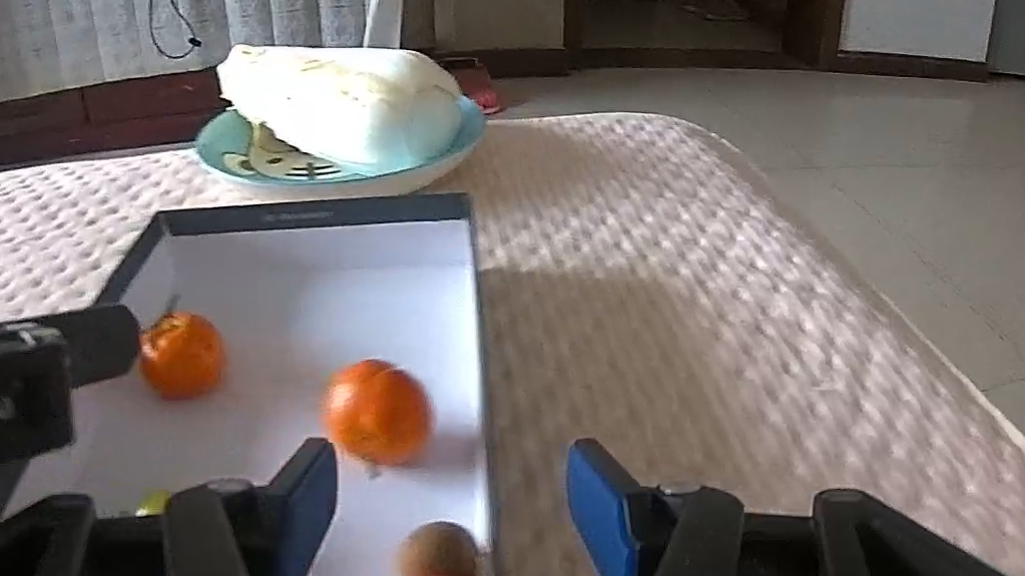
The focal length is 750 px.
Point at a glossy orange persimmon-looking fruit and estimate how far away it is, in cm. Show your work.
Position in the image: (376, 410)
Endpoints: (325, 392), (429, 433)
Size in pixels = sqrt((429 - 325)^2 + (433 - 392)^2) = 112 px
Physical size ≈ 4.1 cm
Distance from the camera = focal length * physical size / size in pixels = 750 * 4.1 / 112 = 27.5 cm
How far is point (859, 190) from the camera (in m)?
1.65
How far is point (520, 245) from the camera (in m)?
0.43
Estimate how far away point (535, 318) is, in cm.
36.8
